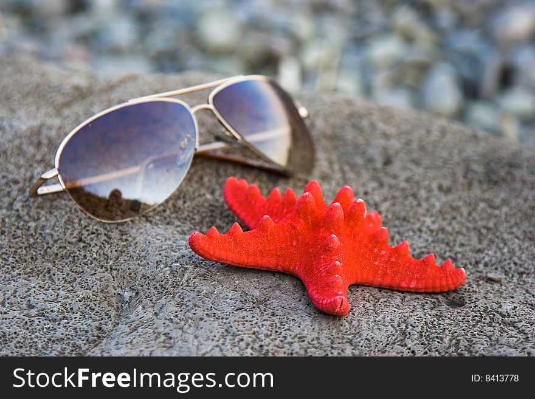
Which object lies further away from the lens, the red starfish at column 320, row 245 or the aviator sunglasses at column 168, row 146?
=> aviator sunglasses
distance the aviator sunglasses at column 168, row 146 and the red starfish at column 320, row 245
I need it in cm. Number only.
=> 9.6
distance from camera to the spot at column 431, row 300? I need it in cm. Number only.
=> 33.4
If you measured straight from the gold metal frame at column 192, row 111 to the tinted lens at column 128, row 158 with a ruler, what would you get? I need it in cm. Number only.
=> 3.9
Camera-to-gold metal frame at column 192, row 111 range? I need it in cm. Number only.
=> 39.1
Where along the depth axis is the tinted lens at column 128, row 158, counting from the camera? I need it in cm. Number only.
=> 37.1
